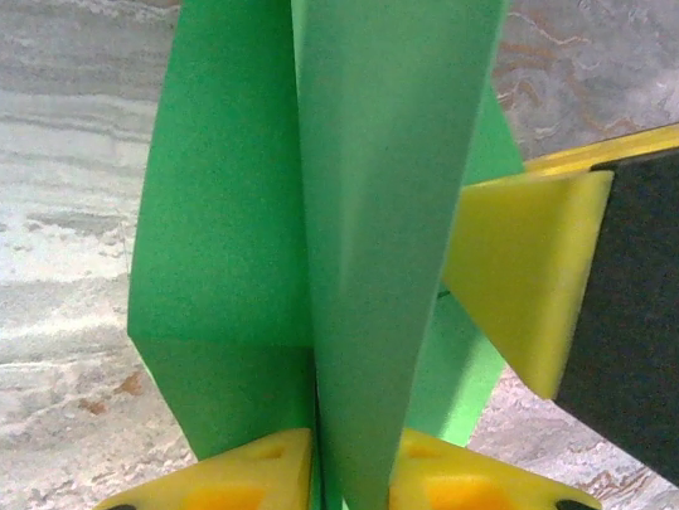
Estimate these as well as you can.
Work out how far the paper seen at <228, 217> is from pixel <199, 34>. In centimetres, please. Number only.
3.3

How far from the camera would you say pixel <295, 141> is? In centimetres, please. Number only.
9.7

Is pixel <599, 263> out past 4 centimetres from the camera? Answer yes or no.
Yes.

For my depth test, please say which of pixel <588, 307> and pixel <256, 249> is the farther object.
pixel <256, 249>

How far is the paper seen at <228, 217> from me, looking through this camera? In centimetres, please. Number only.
9.5

